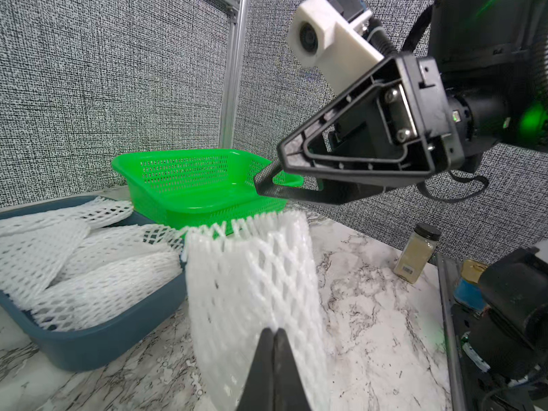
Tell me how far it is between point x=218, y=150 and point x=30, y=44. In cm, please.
37.7

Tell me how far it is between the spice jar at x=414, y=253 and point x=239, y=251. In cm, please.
44.8

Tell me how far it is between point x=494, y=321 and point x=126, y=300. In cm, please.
43.3

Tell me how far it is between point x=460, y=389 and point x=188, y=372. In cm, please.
31.8

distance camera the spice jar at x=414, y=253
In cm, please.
43.8

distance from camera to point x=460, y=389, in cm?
27.7

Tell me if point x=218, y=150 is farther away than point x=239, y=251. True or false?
true

